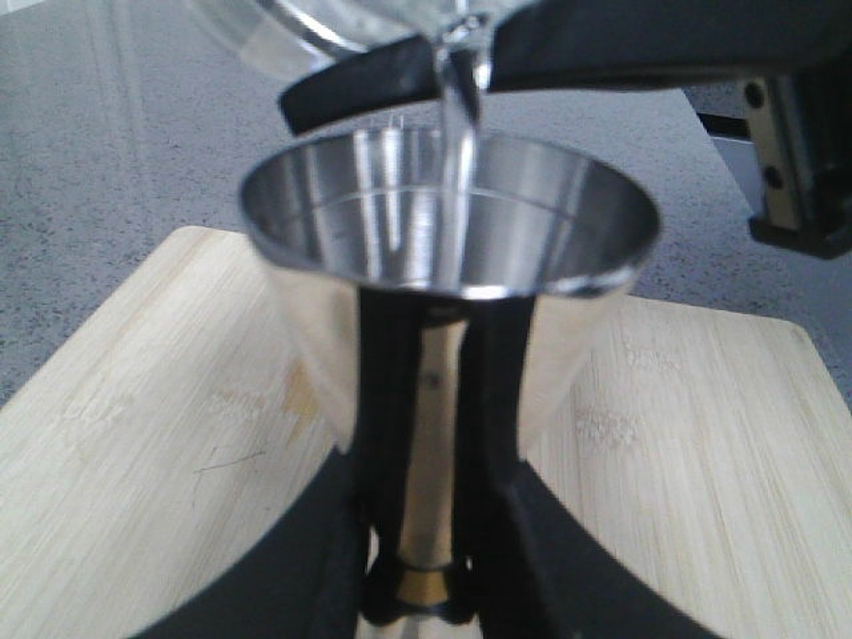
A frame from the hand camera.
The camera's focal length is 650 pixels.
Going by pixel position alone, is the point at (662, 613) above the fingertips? no
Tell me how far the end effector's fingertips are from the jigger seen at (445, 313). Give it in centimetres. 7.0 cm
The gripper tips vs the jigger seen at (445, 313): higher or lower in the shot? lower
